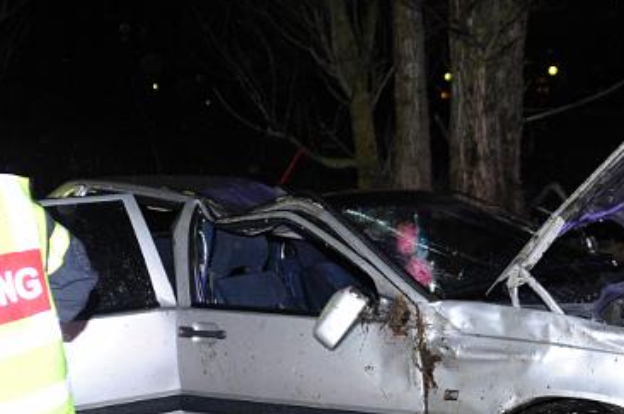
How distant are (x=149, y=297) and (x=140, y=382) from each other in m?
0.42

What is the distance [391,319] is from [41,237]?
169 centimetres

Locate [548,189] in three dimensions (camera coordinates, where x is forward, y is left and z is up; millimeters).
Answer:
(5526, -1178, 89)

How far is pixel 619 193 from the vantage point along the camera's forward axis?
4620mm

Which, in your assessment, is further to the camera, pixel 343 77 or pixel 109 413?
pixel 343 77

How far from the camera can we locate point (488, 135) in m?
8.77

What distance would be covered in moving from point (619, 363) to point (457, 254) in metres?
1.30

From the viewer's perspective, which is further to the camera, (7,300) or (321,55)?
(321,55)

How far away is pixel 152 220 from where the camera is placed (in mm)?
6147

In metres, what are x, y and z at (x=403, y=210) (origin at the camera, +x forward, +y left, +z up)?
(5.52, -0.45, -0.02)

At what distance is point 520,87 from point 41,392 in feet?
20.4

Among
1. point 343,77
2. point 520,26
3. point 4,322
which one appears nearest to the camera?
point 4,322

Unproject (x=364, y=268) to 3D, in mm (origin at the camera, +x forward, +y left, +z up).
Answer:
(4794, -222, -262)

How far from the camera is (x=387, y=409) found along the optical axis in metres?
4.64

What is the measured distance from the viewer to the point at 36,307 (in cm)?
338

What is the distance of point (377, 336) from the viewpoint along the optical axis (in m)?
4.68

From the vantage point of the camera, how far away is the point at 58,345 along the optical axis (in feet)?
11.3

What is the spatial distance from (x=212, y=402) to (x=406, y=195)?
4.78 ft

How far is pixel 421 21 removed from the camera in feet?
31.8

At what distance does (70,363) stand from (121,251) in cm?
66

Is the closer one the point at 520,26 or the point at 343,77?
the point at 520,26

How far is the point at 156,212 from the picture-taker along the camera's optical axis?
6.25 metres

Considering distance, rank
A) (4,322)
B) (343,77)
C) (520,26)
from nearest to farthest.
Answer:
(4,322) → (520,26) → (343,77)
